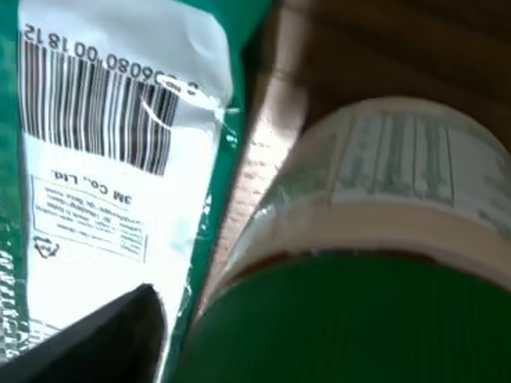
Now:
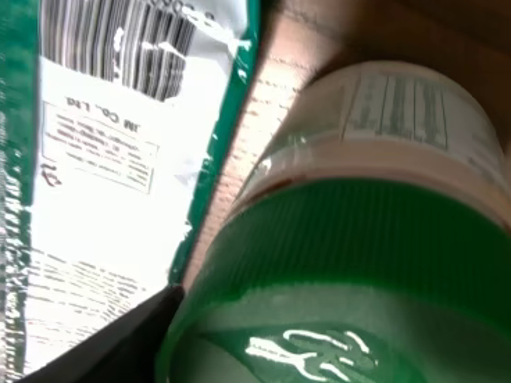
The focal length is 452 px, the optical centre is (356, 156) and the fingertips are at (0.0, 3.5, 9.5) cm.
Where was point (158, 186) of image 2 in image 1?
[153, 255]
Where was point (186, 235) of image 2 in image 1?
[186, 301]
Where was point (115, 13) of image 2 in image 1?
[96, 87]
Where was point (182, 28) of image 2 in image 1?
[165, 99]
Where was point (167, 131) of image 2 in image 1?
[158, 200]
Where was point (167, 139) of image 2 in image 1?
[158, 208]
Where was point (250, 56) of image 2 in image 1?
[238, 122]
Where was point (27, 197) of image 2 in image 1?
[20, 270]
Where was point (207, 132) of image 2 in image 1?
[199, 200]
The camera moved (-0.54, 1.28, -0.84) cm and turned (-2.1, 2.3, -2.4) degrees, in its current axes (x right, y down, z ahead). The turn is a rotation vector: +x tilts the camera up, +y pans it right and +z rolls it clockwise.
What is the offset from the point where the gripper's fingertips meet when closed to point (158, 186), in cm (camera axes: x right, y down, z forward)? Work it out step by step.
In image 1: (153, 255)
Lens distortion: small
Corrected for the turn = (153, 255) rotated by (2.1, -2.3, 2.4) degrees = (129, 230)
Disparity in y = 230 - 186 = 44 px
Pixels from centre = 230 - 156 = 74 px
Depth = (focal length * move down - pixels from centre * move ahead) / disparity = (452 * 1.28 - 74 * (-0.84)) / 44 = (578.56 - (-62.16)) / 44 = 640.72 / 44 = 14.6 cm
Right of the camera = (x - centre x) * depth / focal length = (158 - 356) * 14.6 / 452 = -6.4 cm
Down from the camera = (y - centre y) * depth / focal length = (186 - 156) * 14.6 / 452 = 1.0 cm
From the fingertips = (right, down, depth) - fingertips = (-6.4, 1.0, 14.6) - (0.0, 3.5, 9.5) = (-6.4, -2.5, 5.1) cm
If I closed now, would that point be between the fingertips? no
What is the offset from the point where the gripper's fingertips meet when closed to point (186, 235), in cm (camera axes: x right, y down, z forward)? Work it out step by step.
In image 1: (186, 301)
Lens distortion: small
Corrected for the turn = (186, 301) rotated by (2.1, -2.3, 2.4) degrees = (161, 278)
Disparity in y = 278 - 235 = 43 px
Pixels from centre = 278 - 156 = 122 px
Depth = (focal length * move down - pixels from centre * move ahead) / disparity = (452 * 1.28 - 122 * (-0.84)) / 43 = (578.56 - (-102.48)) / 43 = 681.04 / 43 = 15.8 cm
Right of the camera = (x - centre x) * depth / focal length = (186 - 356) * 15.8 / 452 = -5.9 cm
Down from the camera = (y - centre y) * depth / focal length = (235 - 156) * 15.8 / 452 = 2.8 cm
From the fingertips = (right, down, depth) - fingertips = (-5.9, 2.8, 15.8) - (0.0, 3.5, 9.5) = (-5.9, -0.7, 6.3) cm
If I closed now, would that point be between the fingertips? no
